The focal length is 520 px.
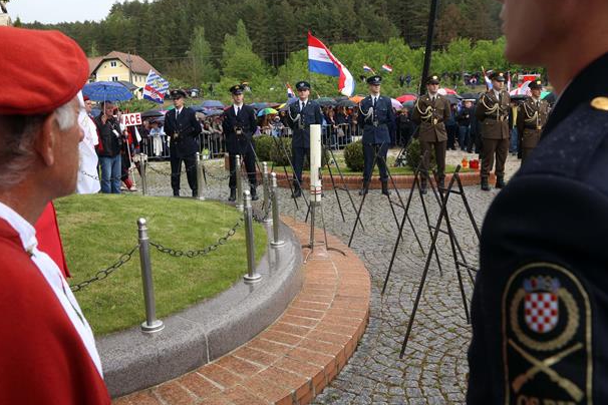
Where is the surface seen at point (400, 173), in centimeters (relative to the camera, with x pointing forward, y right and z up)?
(1289, 235, 70)

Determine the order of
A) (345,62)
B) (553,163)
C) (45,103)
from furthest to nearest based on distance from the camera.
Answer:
(345,62), (45,103), (553,163)

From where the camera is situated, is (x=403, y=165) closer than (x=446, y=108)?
No

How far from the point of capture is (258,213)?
8.47 meters

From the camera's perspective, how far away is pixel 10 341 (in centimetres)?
99

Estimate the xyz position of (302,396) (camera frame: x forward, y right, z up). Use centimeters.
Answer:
(359, -1, -133)

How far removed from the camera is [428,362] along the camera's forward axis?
4.25 meters

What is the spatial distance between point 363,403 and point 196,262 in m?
2.34

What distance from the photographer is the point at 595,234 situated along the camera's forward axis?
2.73ft

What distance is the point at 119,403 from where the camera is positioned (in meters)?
3.19

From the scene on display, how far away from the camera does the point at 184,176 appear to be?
16.1 meters

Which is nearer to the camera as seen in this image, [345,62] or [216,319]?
[216,319]

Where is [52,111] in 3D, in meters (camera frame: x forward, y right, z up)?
(1.22, -0.61, 0.22)

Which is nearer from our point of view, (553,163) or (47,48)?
(553,163)

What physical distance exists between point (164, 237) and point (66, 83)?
16.4 ft

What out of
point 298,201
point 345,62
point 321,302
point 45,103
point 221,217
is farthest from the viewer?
point 345,62

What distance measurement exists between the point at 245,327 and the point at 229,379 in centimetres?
58

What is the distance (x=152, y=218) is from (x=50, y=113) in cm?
575

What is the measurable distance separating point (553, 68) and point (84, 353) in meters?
1.17

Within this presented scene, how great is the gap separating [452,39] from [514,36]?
273ft

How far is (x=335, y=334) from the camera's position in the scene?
14.3 ft

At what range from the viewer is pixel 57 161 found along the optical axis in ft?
4.27

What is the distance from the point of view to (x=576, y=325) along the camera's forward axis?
849 millimetres
